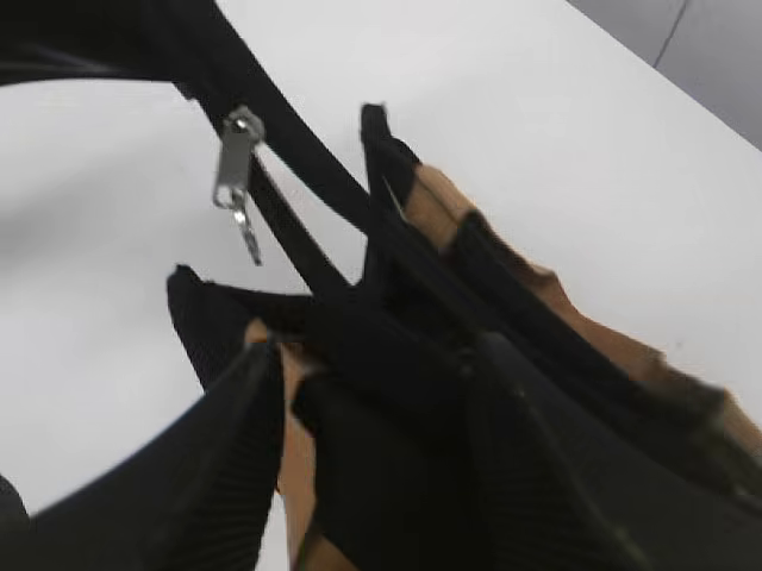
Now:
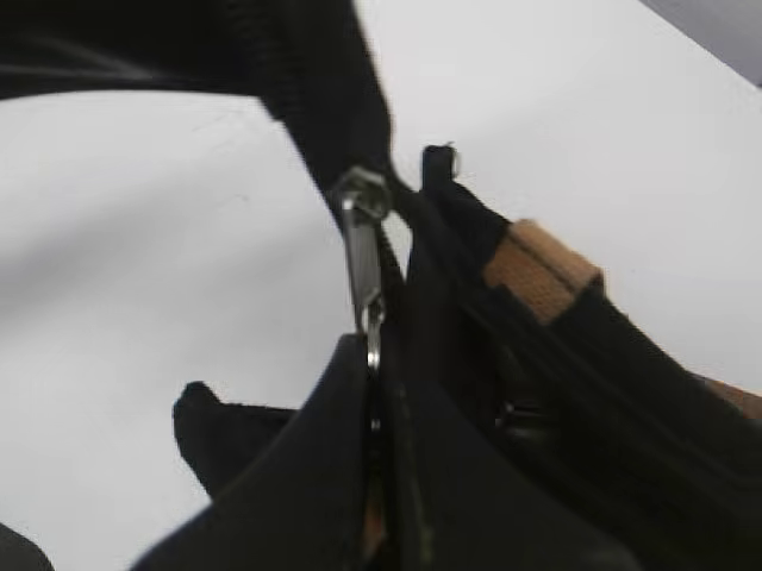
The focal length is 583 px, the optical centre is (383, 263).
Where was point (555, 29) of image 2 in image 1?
[509, 26]
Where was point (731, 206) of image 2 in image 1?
[650, 187]
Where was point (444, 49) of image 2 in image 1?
[409, 41]
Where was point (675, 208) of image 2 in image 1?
[602, 188]
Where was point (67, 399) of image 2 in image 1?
[60, 342]
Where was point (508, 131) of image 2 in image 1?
[463, 117]
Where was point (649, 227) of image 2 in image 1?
[578, 203]
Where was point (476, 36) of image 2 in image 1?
[439, 30]
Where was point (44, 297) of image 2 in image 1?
[39, 254]
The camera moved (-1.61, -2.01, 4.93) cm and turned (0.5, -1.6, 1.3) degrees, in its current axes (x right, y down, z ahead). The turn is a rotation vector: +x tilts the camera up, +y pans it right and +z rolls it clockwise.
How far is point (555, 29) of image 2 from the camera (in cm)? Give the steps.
Match in image 1: (509, 26)
Lens distortion: small
With the camera's turn undone = (509, 26) rotated by (-0.5, 1.6, -1.3) degrees = (520, 27)
Parallax in x = 520 − 555 = -35 px
Pixels from centre = 520 − 383 = 137 px
Depth = (focal length × move right − pixels from centre × move ahead) / parallax = (583 × (-1.61) − 137 × 4.93) / (-35) = (-938.63 − 675.41) / (-35) = -1614.04 / (-35) = 46.1 cm
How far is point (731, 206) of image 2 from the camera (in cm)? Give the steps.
Match in image 1: (650, 187)
Lens distortion: small
With the camera's turn undone = (650, 187) rotated by (-0.5, 1.6, -1.3) degrees = (668, 185)
Parallax in x = 668 − 731 = -63 px
Pixels from centre = 668 − 383 = 285 px
Depth = (focal length × move right − pixels from centre × move ahead) / parallax = (583 × (-1.61) − 285 × 4.93) / (-63) = (-938.63 − 1405.05) / (-63) = -2343.68 / (-63) = 37.2 cm
